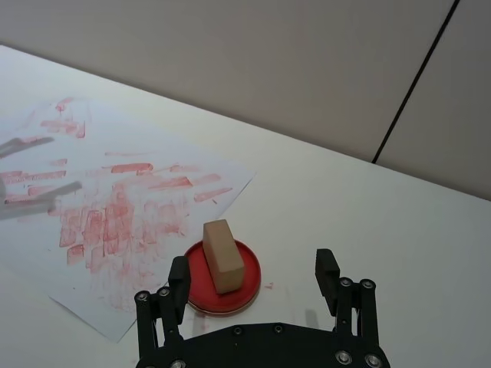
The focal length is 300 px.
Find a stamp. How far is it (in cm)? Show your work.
Pixel: (223, 254)
Endpoints: (212, 221), (233, 290)
Size in pixels = √((233 - 212)² + (290 - 221)²) = 72 px
True size ≈ 5.5 cm
Distance = focal length × true size / size in pixels = 300 × 5.5 / 72 = 22.9 cm
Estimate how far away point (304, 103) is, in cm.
39.0
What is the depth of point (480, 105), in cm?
32.4
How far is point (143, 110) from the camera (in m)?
0.409
